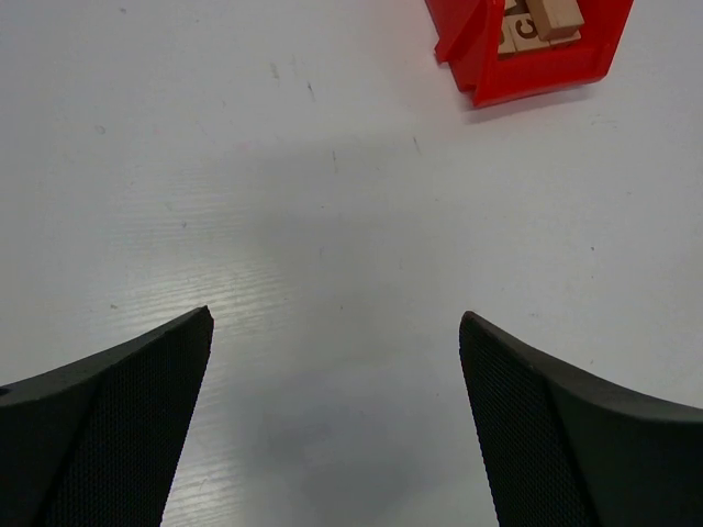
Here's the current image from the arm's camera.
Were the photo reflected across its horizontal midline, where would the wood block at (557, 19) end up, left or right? right
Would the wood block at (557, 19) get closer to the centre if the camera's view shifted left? no
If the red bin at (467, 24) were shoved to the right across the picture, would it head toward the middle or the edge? the edge
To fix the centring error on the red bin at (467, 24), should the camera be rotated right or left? right
